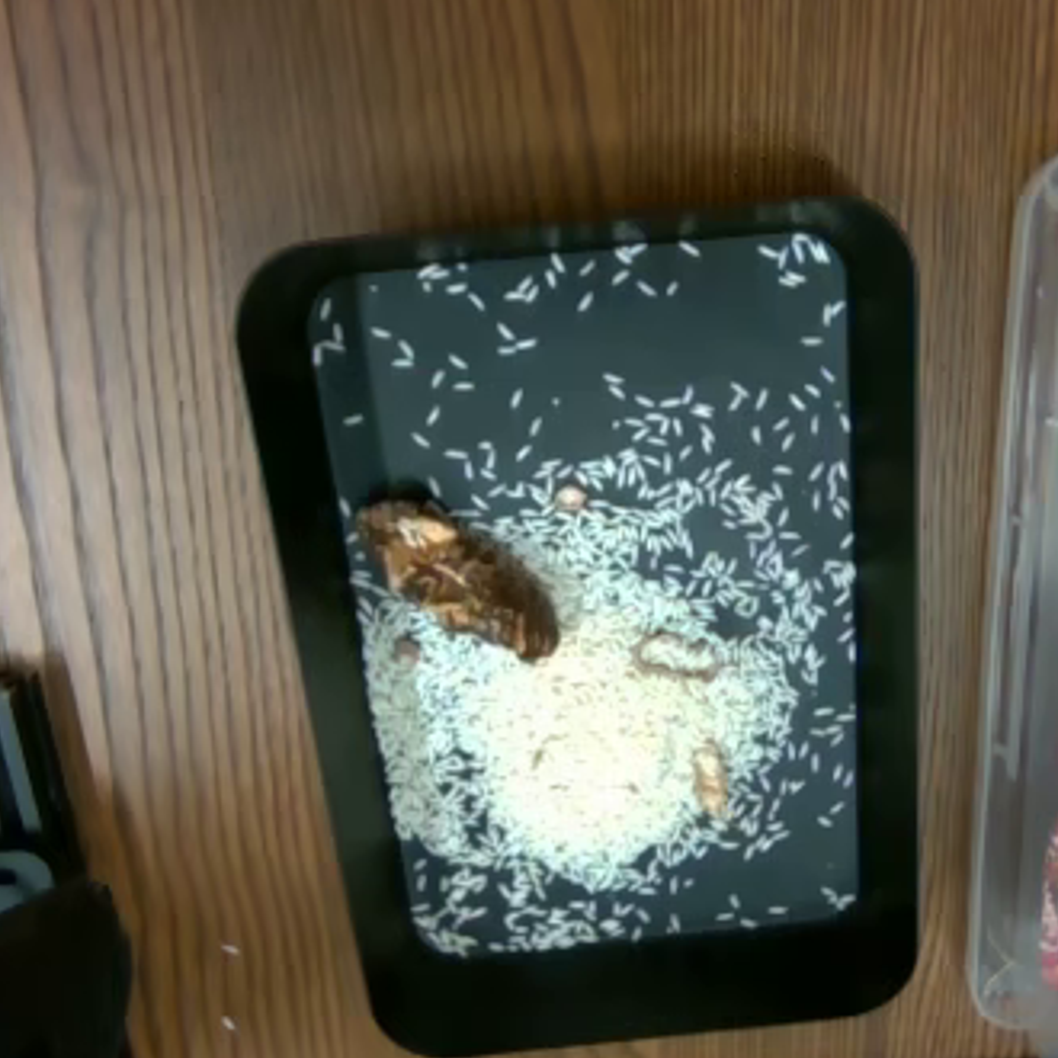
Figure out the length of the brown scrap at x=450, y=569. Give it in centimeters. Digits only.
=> 7.5
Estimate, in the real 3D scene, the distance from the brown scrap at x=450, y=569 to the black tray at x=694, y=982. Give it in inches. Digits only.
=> 7.3
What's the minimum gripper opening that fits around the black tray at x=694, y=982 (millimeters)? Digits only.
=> 206
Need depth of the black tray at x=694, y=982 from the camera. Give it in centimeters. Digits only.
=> 38.9
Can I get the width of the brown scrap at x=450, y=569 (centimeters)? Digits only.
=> 2.7
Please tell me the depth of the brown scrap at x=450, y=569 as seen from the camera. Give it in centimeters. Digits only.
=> 32.6
